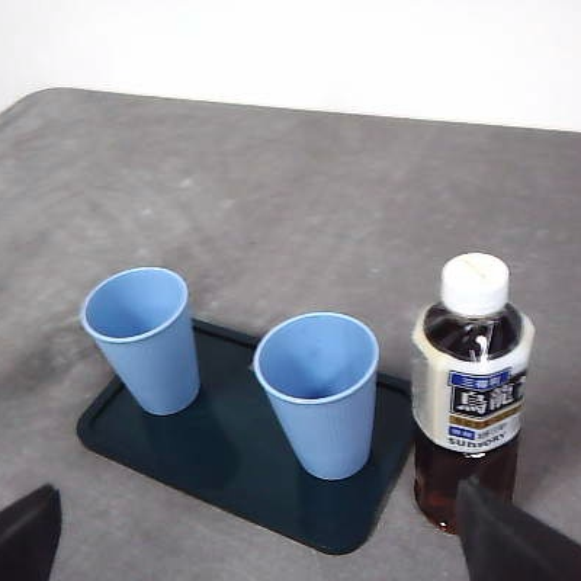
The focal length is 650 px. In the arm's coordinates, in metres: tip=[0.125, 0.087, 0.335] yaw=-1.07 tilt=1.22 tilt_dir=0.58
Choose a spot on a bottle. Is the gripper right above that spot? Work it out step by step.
Bottle: at (471, 337)
Spot straight below the gripper: below the picture
Gap right in the picture ≈ 0.081 m
Gap up in the picture ≈ 0.180 m
Picture right, in the arm's axes = (cos(yaw), sin(yaw)) = (cos(-1.07), sin(-1.07)) = (0.480, -0.877)
Picture up, in the arm's axes = (-sin(yaw), cos(yaw)) = (0.877, 0.480)
Move = gap right * picture right + gap up * picture up = 0.081 * (0.480, -0.877) + 0.180 * (0.877, 0.480) = (0.197, 0.015) m
Target = tip + move = (0.125, 0.087) + (0.197, 0.015) = (0.322, 0.102) m
Distance to move = sqrt(0.197^2 + 0.015^2) = 0.198 m
Lined up (within 0.02 m)? 0.198 >= 0.02, so no
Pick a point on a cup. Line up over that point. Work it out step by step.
Cup: at (315, 359)
Spot straight below the gripper: below the picture
Gap right in the picture ≈ -0.006 m
Gap up in the picture ≈ 0.280 m
Picture right, in the arm's axes = (cos(yaw), sin(yaw)) = (cos(-1.07), sin(-1.07)) = (0.480, -0.877)
Picture up, in the arm's axes = (-sin(yaw), cos(yaw)) = (0.877, 0.480)
Move = gap right * picture right + gap up * picture up = -0.006 * (0.480, -0.877) + 0.280 * (0.877, 0.480) = (0.243, 0.140) m
Target = tip + move = (0.125, 0.087) + (0.243, 0.140) = (0.368, 0.227) m
Distance to move = sqrt(0.243^2 + 0.140^2) = 0.280 m
Lined up to begin with (within 0.02 m)? 0.280 >= 0.02, so no
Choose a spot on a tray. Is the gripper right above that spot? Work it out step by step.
Tray: at (222, 451)
Spot straight below the gripper: below the picture
Gap right in the picture ≈ -0.091 m
Gap up in the picture ≈ 0.258 m
Picture right, in the arm's axes = (cos(yaw), sin(yaw)) = (cos(-1.07), sin(-1.07)) = (0.480, -0.877)
Picture up, in the arm's axes = (-sin(yaw), cos(yaw)) = (0.877, 0.480)
Move = gap right * picture right + gap up * picture up = -0.091 * (0.480, -0.877) + 0.258 * (0.877, 0.480) = (0.183, 0.204) m
Target = tip + move = (0.125, 0.087) + (0.183, 0.204) = (0.308, 0.291) m
Distance to move = sqrt(0.183^2 + 0.204^2) = 0.274 m
Lined up (within 0.02 m)? 0.274 >= 0.02, so no
